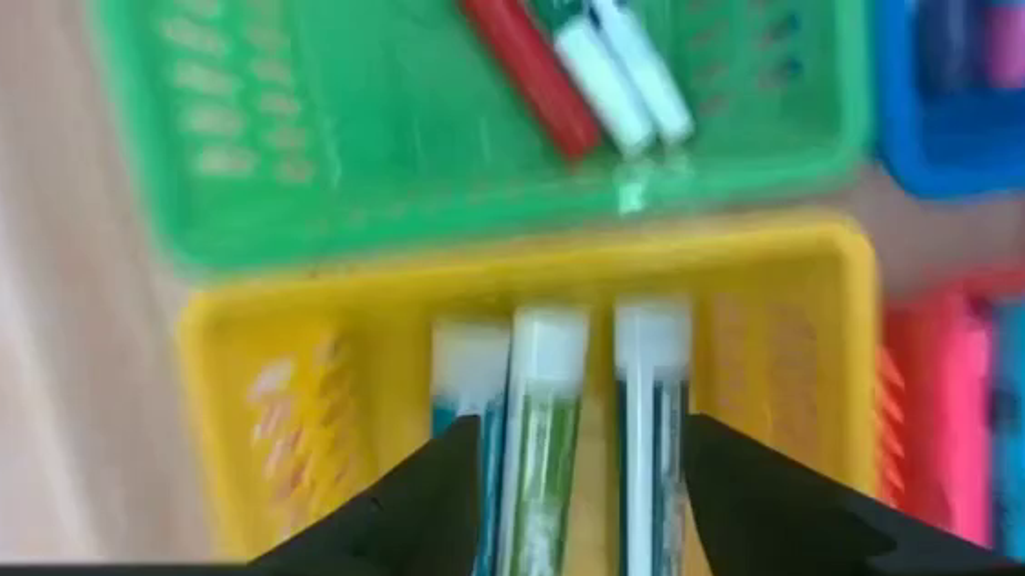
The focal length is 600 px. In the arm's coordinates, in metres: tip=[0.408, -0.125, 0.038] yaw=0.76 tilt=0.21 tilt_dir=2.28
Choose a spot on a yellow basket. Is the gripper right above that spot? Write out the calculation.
Yellow basket: at (781, 395)
Spot straight below the gripper: (571, 397)
Offset right in the picture ≈ 0.043 m
Offset up in the picture ≈ 0.003 m
Picture right, in the arm's axes = (cos(yaw), sin(yaw)) = (cos(0.76), sin(0.76)) = (0.725, 0.689)
Picture up, in the arm's axes = (-sin(yaw), cos(yaw)) = (-0.689, 0.725)
Move = offset right × picture right + offset up × picture up = 0.043 × (0.725, 0.689) + 0.003 × (-0.689, 0.725) = (0.029, 0.032) m
Goal = tip + move = (0.408, -0.125) + (0.029, 0.032) = (0.437, -0.093) m
Length of the move = √(0.029² + 0.032²) = 0.043 m
Lined up (within 0.02 m)? 0.043 ≥ 0.02, so no
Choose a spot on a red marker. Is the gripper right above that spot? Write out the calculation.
Red marker: at (525, 74)
Spot straight below the gripper: (571, 397)
Offset right in the picture ≈ -0.010 m
Offset up in the picture ≈ 0.072 m
Picture right, in the arm's axes = (cos(yaw), sin(yaw)) = (cos(0.76), sin(0.76)) = (0.725, 0.689)
Picture up, in the arm's axes = (-sin(yaw), cos(yaw)) = (-0.689, 0.725)
Move = offset right × picture right + offset up × picture up = -0.010 × (0.725, 0.689) + 0.072 × (-0.689, 0.725) = (-0.057, 0.045) m
Goal = tip + move = (0.408, -0.125) + (-0.057, 0.045) = (0.351, -0.080) m
Length of the move = √((-0.057)² + 0.045²) = 0.073 m
Lined up (within 0.02 m)? 0.073 ≥ 0.02, so no
